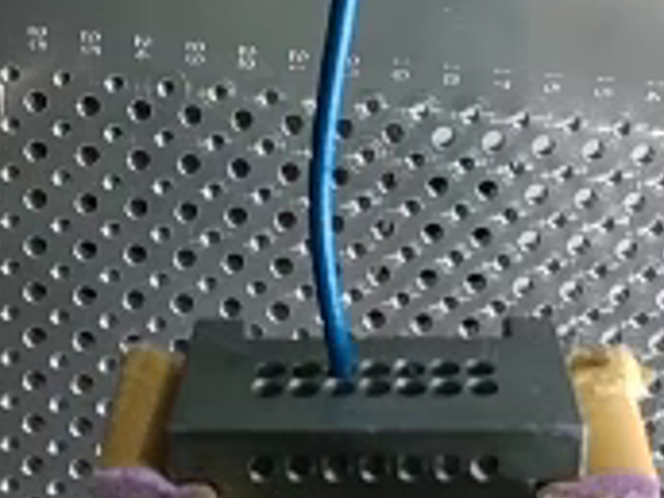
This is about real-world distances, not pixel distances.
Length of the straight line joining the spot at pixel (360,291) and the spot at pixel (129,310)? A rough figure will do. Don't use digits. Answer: Ten centimetres.
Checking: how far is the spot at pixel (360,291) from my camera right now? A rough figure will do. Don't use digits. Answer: Forty-eight centimetres.
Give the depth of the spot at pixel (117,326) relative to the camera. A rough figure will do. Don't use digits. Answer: Forty-nine centimetres.
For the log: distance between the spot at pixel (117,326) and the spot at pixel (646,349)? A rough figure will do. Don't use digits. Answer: Twenty-two centimetres.
